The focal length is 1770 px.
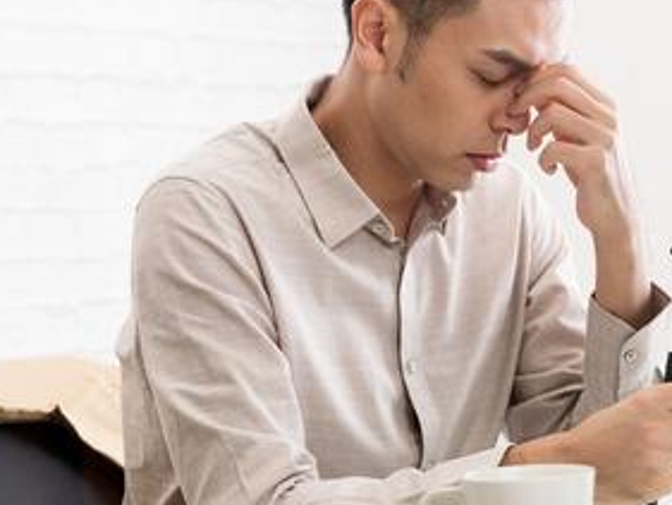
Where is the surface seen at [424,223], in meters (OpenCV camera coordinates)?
(0.09, -0.03, 1.71)

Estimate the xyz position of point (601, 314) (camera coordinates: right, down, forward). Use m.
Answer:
(0.25, 0.06, 1.66)

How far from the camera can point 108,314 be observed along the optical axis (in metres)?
3.02

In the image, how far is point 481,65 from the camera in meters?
1.60

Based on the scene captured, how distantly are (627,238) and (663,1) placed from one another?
6.83 feet

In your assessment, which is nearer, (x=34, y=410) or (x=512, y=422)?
(x=34, y=410)

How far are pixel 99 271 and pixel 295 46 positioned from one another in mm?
700

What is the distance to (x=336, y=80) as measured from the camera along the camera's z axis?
175 cm

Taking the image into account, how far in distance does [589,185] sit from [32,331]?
143 cm

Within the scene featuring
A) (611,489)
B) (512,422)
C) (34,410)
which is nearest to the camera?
(611,489)

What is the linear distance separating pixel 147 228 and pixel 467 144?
0.31 m

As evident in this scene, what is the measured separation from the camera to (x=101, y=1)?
304 centimetres

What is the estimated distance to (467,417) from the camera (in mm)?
1724

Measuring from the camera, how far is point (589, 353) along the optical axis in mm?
1671

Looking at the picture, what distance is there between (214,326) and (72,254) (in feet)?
4.99

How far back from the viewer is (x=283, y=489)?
4.44 feet

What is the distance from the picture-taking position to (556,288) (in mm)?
1817

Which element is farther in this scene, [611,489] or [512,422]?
[512,422]

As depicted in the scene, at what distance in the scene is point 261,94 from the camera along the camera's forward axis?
3.37 m

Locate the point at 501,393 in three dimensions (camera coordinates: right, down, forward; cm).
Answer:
(17, 14, 176)

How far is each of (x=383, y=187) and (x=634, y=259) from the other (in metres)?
0.25

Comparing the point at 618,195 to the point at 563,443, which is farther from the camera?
the point at 618,195

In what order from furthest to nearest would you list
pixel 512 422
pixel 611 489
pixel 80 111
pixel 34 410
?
pixel 80 111
pixel 512 422
pixel 34 410
pixel 611 489
